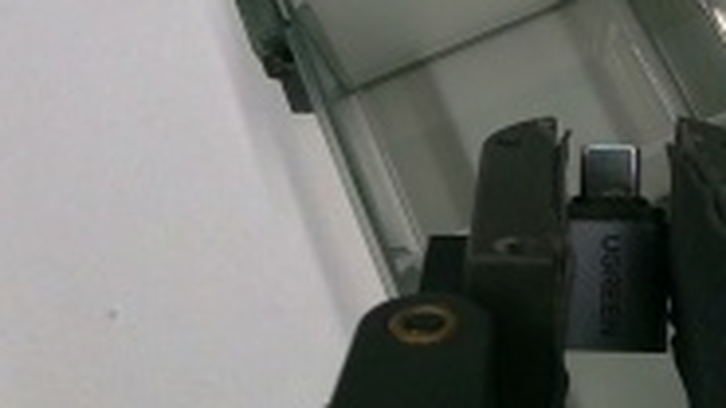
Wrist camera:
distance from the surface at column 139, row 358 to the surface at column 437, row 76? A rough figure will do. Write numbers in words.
Eighty-two millimetres
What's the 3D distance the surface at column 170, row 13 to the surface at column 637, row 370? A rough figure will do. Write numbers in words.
One hundred twenty-seven millimetres
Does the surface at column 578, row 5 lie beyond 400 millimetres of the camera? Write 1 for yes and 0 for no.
0
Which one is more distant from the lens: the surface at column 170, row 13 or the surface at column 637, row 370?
The surface at column 170, row 13
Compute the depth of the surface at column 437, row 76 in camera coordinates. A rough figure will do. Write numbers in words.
One hundred eighty-one millimetres
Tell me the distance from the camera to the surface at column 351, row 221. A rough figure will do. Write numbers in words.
One hundred seventy-nine millimetres
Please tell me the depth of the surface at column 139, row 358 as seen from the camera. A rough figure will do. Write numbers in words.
One hundred eighty-two millimetres
